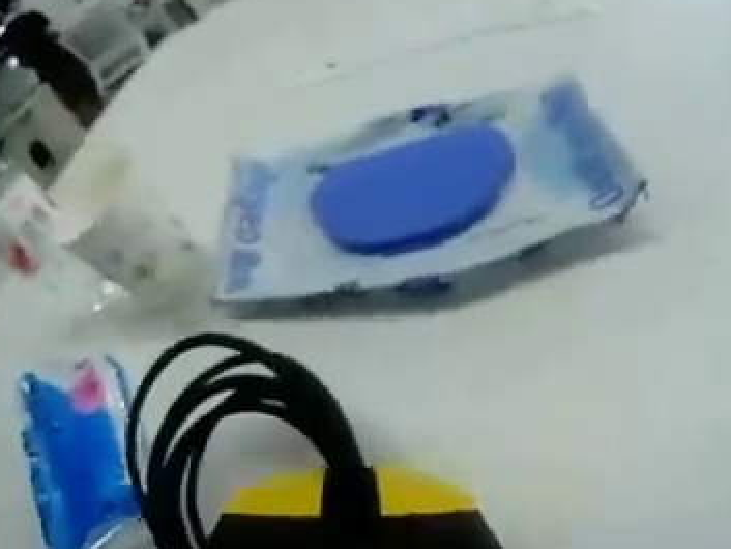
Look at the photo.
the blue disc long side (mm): 101
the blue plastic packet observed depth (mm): 232
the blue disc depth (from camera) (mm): 209
